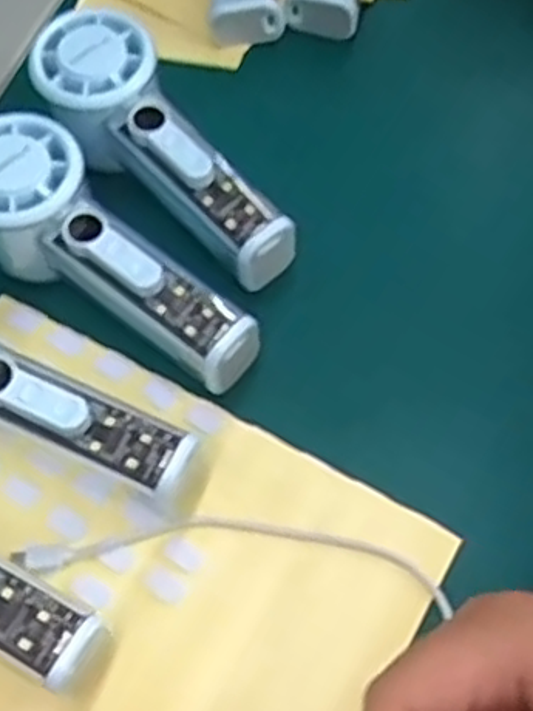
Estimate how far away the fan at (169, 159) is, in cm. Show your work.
Edge pixels: (56, 17), (264, 288)
Actual size ≈ 16.4 cm
Apparent size = √((264 − 56)² + (288 − 17)²) = 342 px
Focal length ≈ 870 px
Distance = focal length × actual size ÷ apparent size = 870 × 16.4 ÷ 342 = 41.7 cm
